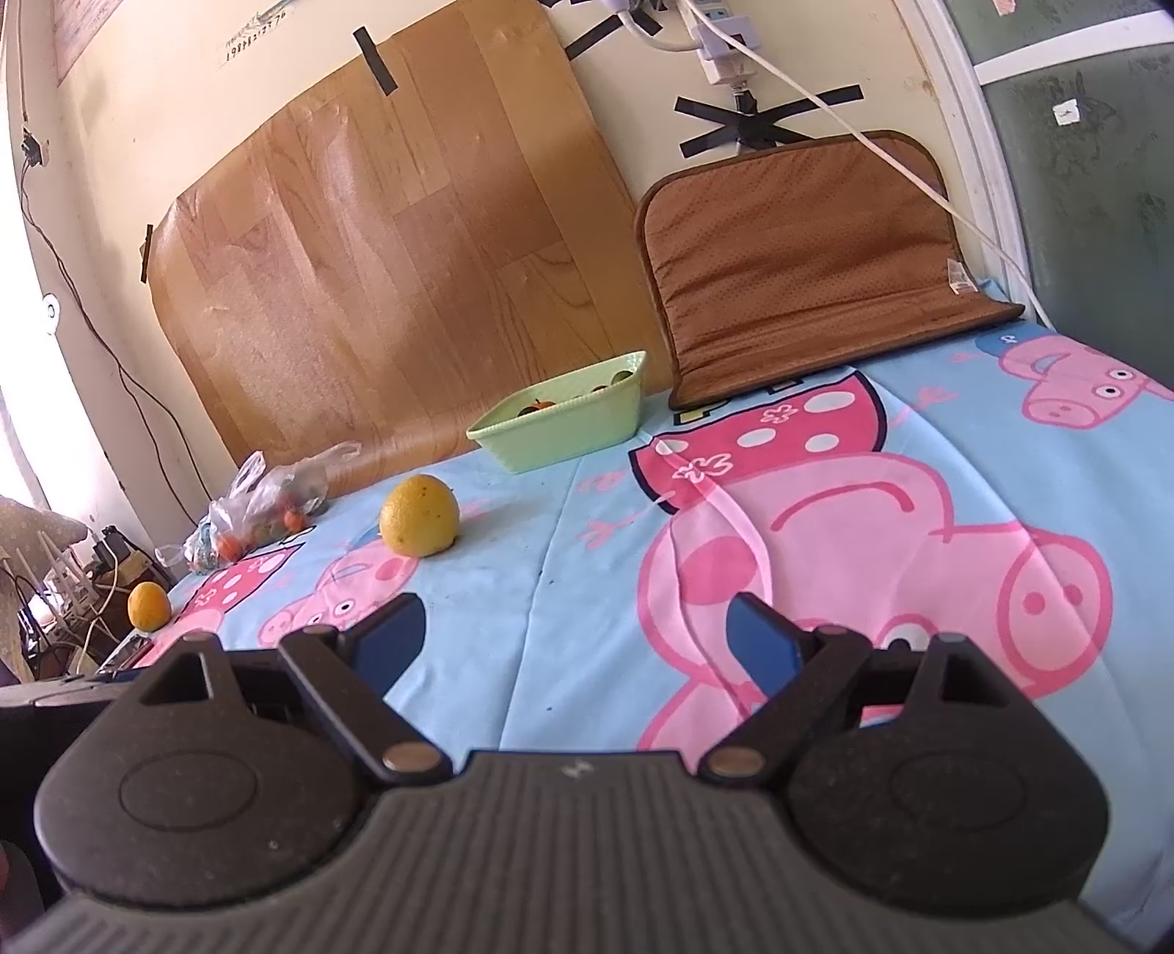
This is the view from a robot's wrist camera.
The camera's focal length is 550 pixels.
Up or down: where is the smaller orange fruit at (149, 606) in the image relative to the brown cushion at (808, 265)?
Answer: Down
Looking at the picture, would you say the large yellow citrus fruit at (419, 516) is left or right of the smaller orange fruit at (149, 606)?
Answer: Right
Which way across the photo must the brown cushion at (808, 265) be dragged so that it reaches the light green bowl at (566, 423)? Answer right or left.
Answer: Left
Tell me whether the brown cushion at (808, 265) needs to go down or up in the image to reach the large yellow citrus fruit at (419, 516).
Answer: Down
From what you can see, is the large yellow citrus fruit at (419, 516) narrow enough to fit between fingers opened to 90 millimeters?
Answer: Yes
